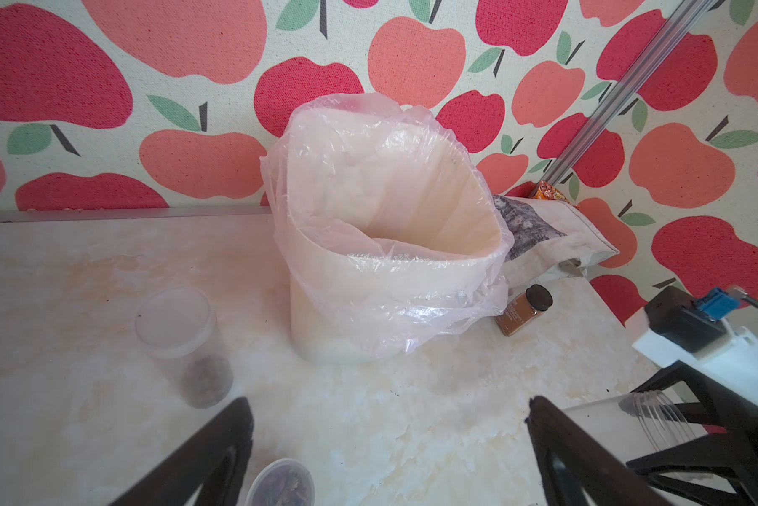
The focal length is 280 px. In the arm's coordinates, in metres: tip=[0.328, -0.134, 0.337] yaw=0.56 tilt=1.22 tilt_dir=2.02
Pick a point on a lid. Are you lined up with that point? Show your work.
Lid: pixel (176, 320)
Where the gripper would land if lowered vertically: (308, 486)
Offset right in the picture ≈ -0.136 m
Offset up in the picture ≈ 0.086 m
Picture right, in the arm's axes = (cos(yaw), sin(yaw)) = (cos(0.56), sin(0.56)) = (0.847, 0.531)
Picture up, in the arm's axes = (-sin(yaw), cos(yaw)) = (-0.531, 0.847)
Move = offset right × picture right + offset up × picture up = -0.136 × (0.847, 0.531) + 0.086 × (-0.531, 0.847) = (-0.161, 0.001) m
Target = tip + move = (0.328, -0.134) + (-0.161, 0.001) = (0.167, -0.133) m
Distance to move = √((-0.161)² + 0.001²) = 0.161 m
Lined up (within 0.02 m)? 0.161 ≥ 0.02, so no
